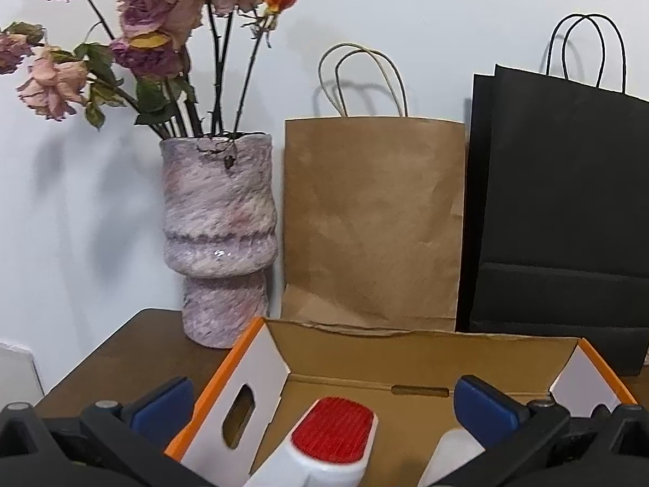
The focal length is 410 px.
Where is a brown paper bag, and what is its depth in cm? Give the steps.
Location: (374, 191)
Opposite edges: (284, 182), (463, 190)
Span in pixels = √((463 − 284)² + (190 − 182)²) = 179 px
True span ≈ 20.4 cm
Depth = focal length × true span ÷ span in pixels = 410 × 20.4 ÷ 179 = 46.7 cm
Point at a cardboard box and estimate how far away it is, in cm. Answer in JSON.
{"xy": [279, 366], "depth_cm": 39.2}
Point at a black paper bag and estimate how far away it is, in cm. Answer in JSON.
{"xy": [574, 171], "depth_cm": 34.9}
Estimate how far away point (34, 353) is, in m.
0.677
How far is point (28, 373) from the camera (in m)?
0.691
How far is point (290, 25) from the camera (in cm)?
43.3
